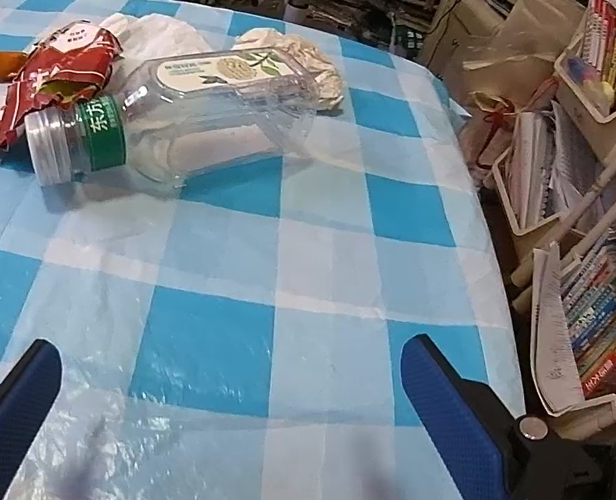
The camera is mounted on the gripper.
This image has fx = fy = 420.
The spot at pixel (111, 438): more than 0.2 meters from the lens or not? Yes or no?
no
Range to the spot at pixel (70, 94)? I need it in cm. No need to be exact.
18 centimeters
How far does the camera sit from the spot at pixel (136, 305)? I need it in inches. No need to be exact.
7 inches
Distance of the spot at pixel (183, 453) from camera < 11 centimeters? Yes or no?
no
